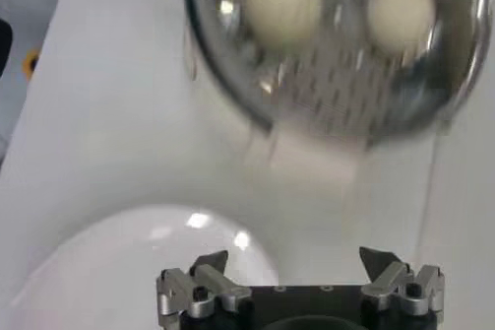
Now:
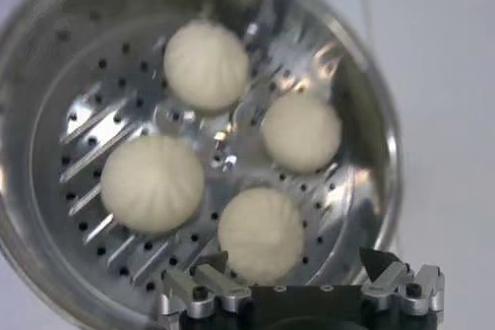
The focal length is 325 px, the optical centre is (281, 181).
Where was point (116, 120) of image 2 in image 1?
out of view
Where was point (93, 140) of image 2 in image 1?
out of view
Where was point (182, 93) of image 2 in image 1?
out of view
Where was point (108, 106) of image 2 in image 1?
out of view
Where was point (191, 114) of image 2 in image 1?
out of view
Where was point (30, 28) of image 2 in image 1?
out of view
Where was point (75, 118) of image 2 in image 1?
out of view
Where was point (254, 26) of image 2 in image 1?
out of view
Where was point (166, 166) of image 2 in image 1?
out of view
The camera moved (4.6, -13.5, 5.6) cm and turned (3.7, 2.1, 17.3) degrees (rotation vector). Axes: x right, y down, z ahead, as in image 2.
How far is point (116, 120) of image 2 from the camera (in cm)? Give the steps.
In image 1: out of view, so can't triangulate
Depth ≈ 27.2 cm
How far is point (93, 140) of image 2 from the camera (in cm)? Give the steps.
In image 1: out of view, so can't triangulate
Depth ≈ 26.3 cm
